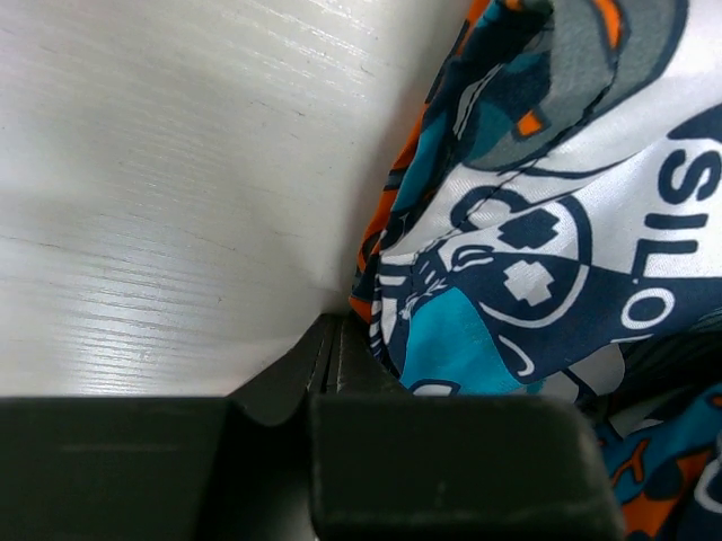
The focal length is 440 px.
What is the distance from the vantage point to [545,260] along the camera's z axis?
0.360 feet

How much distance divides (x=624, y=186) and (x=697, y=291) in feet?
0.118

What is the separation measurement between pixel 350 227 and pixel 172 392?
10.0 centimetres

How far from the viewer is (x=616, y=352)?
0.426ft

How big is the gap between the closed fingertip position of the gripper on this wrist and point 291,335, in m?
0.016

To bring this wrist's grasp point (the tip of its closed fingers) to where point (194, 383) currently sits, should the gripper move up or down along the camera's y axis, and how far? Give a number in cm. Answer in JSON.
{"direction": "down", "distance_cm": 2.3}

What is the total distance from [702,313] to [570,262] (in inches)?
1.50

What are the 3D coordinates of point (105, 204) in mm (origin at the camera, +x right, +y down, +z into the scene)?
(-55, -16, 97)

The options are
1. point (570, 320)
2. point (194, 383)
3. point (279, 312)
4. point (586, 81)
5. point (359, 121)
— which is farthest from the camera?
point (194, 383)

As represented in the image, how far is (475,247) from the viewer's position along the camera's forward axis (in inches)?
4.23

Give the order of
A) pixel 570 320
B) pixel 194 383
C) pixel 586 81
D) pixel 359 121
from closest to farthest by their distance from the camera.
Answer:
pixel 586 81, pixel 359 121, pixel 570 320, pixel 194 383

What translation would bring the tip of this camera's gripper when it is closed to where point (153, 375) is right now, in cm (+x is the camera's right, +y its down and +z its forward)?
(-6.4, 1.8, 0.3)

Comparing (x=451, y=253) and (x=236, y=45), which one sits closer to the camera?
(x=236, y=45)

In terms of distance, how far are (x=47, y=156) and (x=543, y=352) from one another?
5.04 inches

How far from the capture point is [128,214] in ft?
0.327

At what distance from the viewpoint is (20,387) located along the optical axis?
0.142 meters

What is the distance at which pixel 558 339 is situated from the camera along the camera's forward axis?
0.395ft

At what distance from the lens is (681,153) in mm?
91

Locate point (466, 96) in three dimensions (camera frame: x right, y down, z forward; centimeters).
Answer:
(2.1, -3.4, 8.4)

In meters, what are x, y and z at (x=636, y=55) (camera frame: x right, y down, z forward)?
(0.045, -0.035, 0.069)

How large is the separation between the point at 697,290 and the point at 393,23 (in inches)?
3.78

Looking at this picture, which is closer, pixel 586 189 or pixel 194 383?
pixel 586 189

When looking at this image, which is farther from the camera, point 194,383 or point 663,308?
point 194,383

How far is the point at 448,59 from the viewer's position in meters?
0.084

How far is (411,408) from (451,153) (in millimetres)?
68

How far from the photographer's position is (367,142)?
0.322 ft

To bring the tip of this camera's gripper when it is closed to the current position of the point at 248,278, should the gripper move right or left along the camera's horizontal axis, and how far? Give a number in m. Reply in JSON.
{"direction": "left", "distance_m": 0.024}
